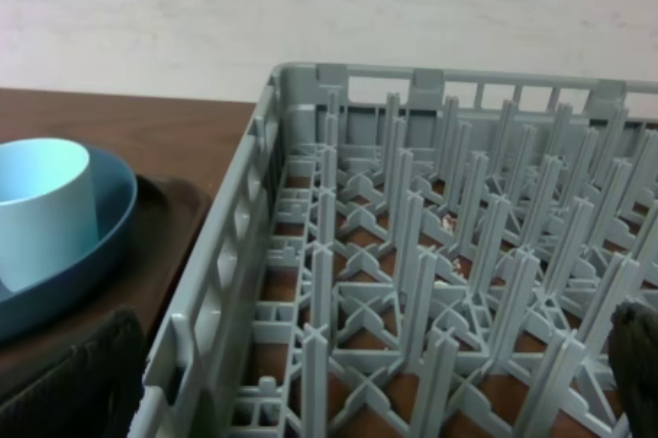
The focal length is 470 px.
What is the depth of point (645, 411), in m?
0.084
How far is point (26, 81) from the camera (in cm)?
59.9
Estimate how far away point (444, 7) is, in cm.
55.0
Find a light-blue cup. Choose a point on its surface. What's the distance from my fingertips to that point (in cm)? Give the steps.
Where the fingertips would meet: pixel (365, 347), depth ≈ 9.5 cm
Light-blue cup: pixel (41, 221), depth ≈ 26.9 cm
Forward = object depth − fingertip depth = 26.9 − 9.5 = 17.4 cm
Right of the fingertips ≈ -18.8 cm
Down from the fingertips ≈ -0.8 cm
Straight-line distance = √(forward² + right² + down²) = √(17.4² + (-18.8)² + (-0.8)²) = 25.6 cm
